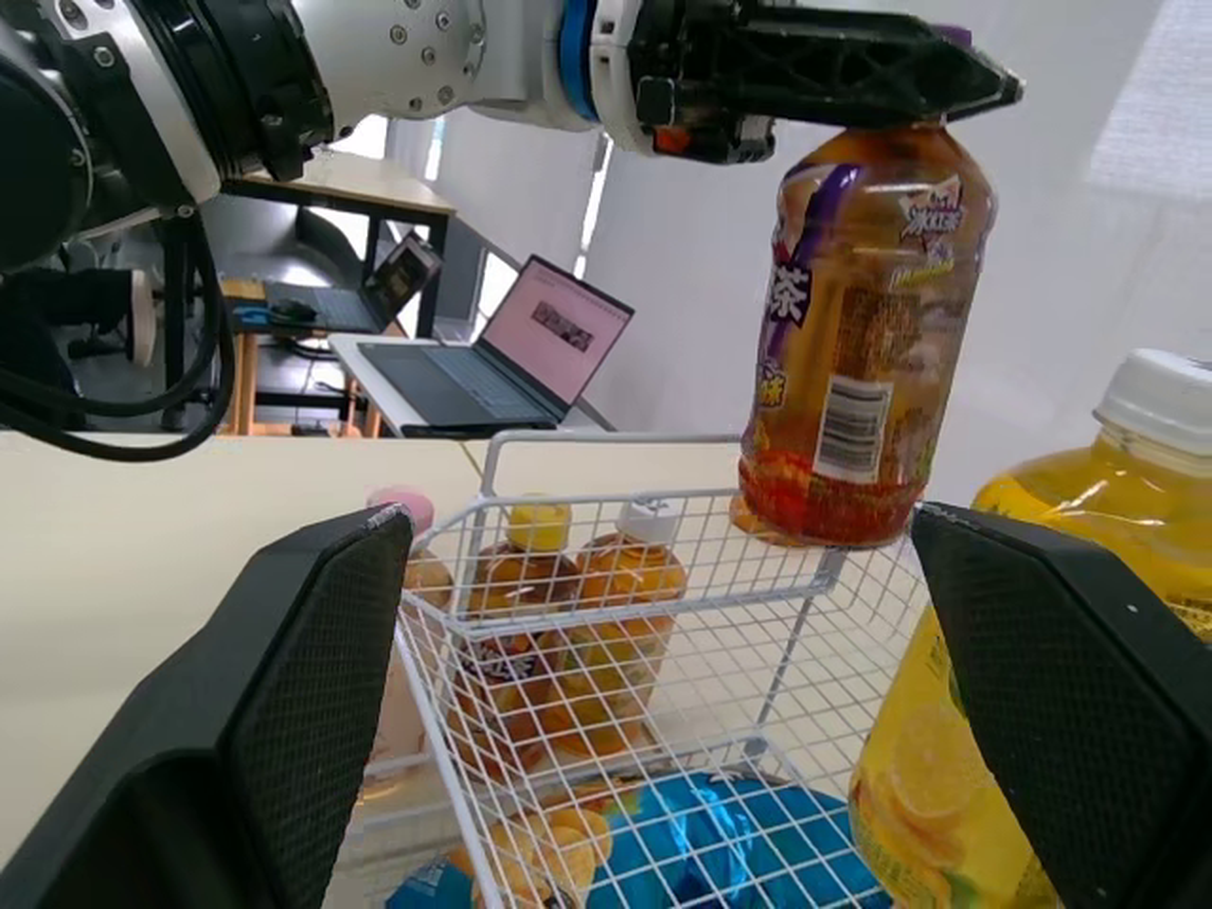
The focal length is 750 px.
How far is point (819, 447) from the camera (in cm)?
24.3
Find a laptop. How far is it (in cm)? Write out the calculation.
Location: (553, 330)
Opposite edges: (414, 408), (620, 303)
Apparent size = √((620 - 414)² + (408 - 303)²) = 231 px
Real size ≈ 36.4 cm
Depth = focal length · real size / apparent size = 750 · 36.4 / 231 = 118.2 cm
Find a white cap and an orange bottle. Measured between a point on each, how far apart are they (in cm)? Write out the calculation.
White cap: at (1159, 396), depth ≈ 15.6 cm
Orange bottle: at (885, 213), depth ≈ 20.7 cm
Gap across the image ≈ 6.9 cm
Depth gap = 20.7 - 15.6 = 5.1 cm
Distance = √(gap across the image² + depth gap²) = √(6.9² + 5.1²) = 8.6 cm
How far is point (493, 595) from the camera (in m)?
0.357
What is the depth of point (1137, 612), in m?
0.068
